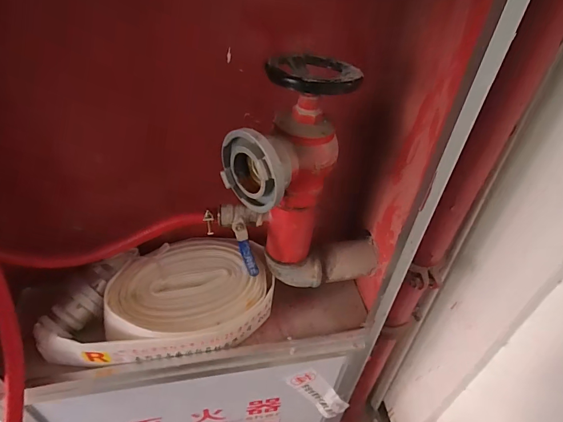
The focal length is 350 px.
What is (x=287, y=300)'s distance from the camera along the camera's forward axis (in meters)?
0.748

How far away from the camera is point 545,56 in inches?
17.18

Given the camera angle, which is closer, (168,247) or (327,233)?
(168,247)

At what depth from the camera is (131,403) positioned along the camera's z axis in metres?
1.041

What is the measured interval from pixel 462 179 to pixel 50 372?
2.448ft

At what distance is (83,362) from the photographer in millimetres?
581

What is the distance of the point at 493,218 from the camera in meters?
0.669

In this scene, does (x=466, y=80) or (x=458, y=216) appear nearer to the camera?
(x=466, y=80)

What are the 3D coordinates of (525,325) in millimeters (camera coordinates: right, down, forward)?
(479, 226, 685)

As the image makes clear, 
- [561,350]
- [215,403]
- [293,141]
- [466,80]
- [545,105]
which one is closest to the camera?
[466,80]

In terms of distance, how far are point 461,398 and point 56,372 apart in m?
0.899

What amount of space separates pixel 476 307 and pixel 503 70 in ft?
1.695

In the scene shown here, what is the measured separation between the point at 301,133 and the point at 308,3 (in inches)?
10.88

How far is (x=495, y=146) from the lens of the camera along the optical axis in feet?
1.705

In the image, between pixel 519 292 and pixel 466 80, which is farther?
pixel 519 292

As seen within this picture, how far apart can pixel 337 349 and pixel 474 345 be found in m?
0.357

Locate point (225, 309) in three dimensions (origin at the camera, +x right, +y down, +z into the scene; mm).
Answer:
(-98, 172, 608)

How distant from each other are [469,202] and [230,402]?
2.990 ft

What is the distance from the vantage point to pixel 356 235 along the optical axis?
0.726m

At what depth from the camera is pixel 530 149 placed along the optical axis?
1.911 feet

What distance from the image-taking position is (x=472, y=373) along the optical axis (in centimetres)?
82.1

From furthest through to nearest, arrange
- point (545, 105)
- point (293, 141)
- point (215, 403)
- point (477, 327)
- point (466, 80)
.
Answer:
point (215, 403) > point (477, 327) > point (545, 105) > point (293, 141) > point (466, 80)

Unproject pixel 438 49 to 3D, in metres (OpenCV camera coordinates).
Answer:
(0.203, -0.209, 0.449)
